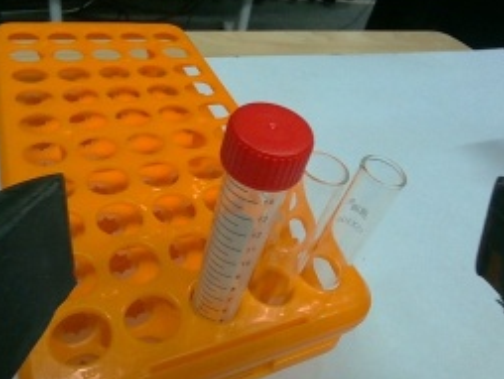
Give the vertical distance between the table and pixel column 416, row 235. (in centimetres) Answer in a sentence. Its height is 0.0 cm.
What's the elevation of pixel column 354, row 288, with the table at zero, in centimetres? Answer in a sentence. It's 4.8 cm up.
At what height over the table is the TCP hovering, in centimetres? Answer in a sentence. The tips are 10.2 cm up.
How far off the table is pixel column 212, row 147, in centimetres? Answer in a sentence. It's 4.7 cm up.
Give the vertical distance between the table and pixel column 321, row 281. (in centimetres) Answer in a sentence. Its height is 4.9 cm.
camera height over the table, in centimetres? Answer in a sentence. The camera is at 17.9 cm.
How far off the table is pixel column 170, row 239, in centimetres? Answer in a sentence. It's 4.7 cm up.
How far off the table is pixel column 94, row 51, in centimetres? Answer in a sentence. Its height is 4.6 cm.
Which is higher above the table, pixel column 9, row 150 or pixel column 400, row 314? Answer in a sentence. Pixel column 9, row 150 is higher.
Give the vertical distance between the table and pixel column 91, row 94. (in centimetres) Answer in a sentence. It's 4.5 cm up.
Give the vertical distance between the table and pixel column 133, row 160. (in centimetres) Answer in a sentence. Its height is 4.7 cm.
